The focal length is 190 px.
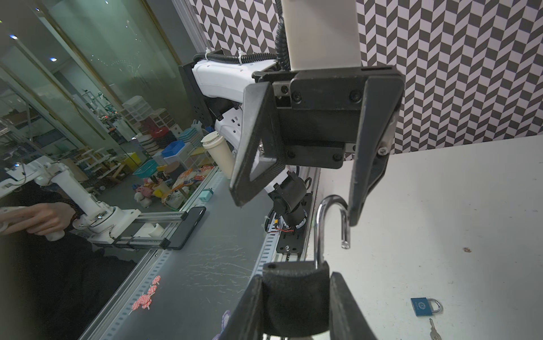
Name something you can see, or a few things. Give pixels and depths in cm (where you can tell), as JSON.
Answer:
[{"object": "small key", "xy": [433, 329]}, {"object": "black padlock", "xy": [293, 294], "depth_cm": 8.1}, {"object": "blue padlock", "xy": [423, 306], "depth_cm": 31.9}]

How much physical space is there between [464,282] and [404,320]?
125mm

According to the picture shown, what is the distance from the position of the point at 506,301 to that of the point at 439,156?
1.230 ft

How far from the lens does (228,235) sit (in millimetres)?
602

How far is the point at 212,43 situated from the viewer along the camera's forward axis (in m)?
0.61

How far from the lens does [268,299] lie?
3.10 inches

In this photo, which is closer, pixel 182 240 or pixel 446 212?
pixel 446 212

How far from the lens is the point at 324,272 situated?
0.09 metres

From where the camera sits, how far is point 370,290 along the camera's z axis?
0.37m

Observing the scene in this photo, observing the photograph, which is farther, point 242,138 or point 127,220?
point 127,220

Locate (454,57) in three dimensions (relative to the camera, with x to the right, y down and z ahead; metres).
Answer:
(0.424, -0.310, 0.499)

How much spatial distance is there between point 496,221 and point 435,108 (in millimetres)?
350

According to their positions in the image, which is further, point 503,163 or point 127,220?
point 127,220

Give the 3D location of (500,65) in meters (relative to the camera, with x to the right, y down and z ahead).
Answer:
(0.536, -0.284, 0.488)

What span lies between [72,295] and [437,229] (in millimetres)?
1144

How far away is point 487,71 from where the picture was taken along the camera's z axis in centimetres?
50.1

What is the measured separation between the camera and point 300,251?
1.551 feet

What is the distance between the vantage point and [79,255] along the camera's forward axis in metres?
0.74
